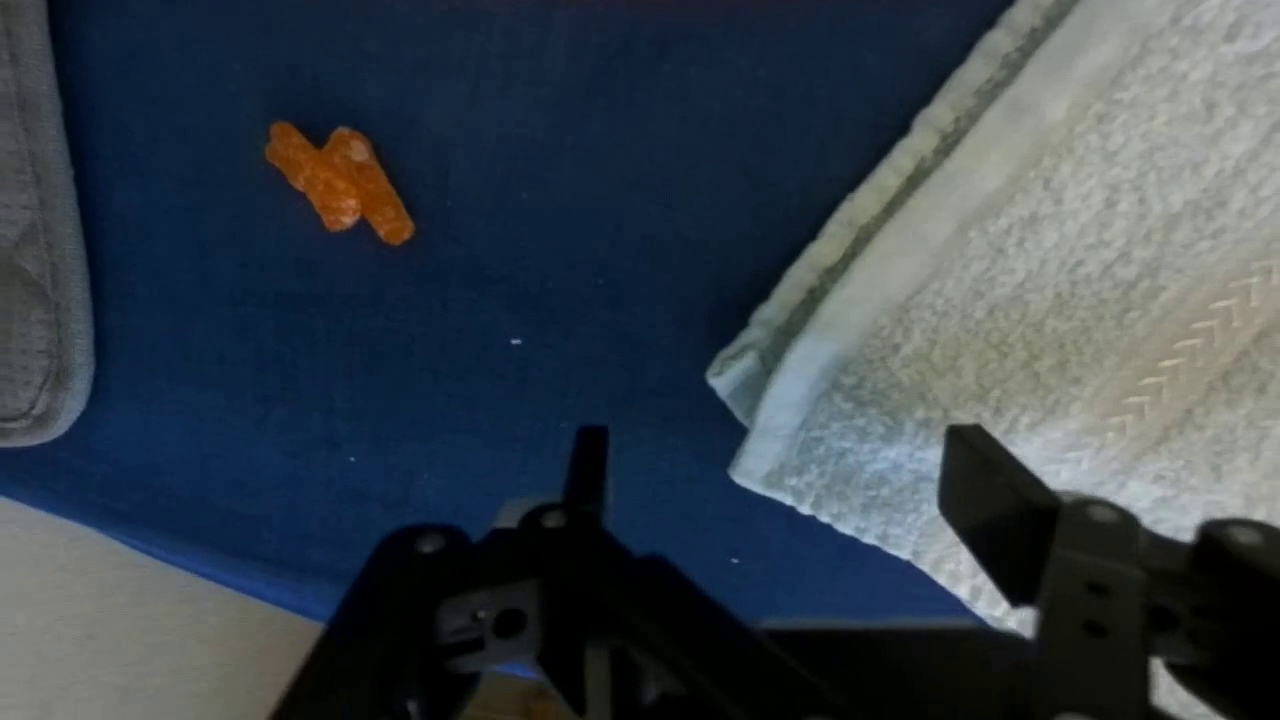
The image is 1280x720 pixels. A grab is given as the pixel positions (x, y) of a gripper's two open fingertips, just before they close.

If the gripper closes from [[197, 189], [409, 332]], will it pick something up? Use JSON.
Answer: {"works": false, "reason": "misses"}

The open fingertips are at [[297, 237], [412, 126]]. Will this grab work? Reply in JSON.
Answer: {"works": true}

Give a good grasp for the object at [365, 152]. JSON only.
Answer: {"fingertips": [[302, 238], [401, 114]]}

